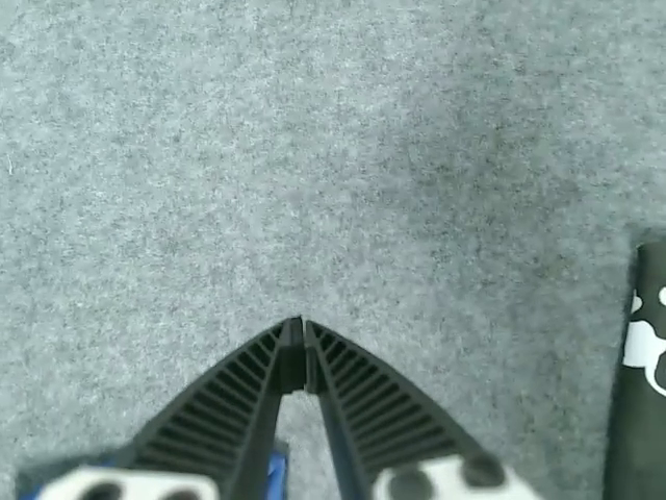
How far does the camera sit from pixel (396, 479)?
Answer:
Maybe 7.3 centimeters.
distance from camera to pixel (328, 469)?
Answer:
Maybe 25.1 centimeters.
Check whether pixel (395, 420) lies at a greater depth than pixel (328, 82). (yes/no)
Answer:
No.
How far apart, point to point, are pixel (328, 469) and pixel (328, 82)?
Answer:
Straight line: 21.4 centimeters.
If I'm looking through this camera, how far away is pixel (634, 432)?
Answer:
About 23.4 centimeters.
